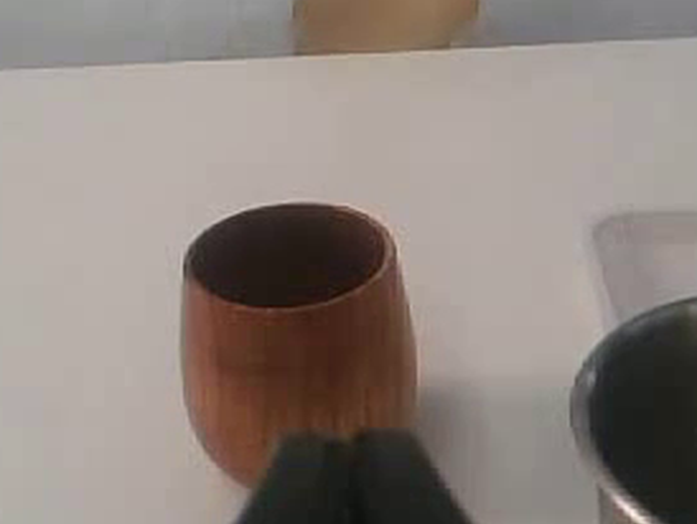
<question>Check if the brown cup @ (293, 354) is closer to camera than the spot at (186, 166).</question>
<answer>Yes</answer>
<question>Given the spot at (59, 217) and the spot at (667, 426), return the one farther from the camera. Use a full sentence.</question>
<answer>Looking at the spot at (59, 217) and the spot at (667, 426), the one further back is the spot at (59, 217).</answer>
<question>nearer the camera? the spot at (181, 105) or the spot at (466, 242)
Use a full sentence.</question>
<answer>When the spot at (181, 105) and the spot at (466, 242) are compared by distance to the camera, the closer is the spot at (466, 242).</answer>
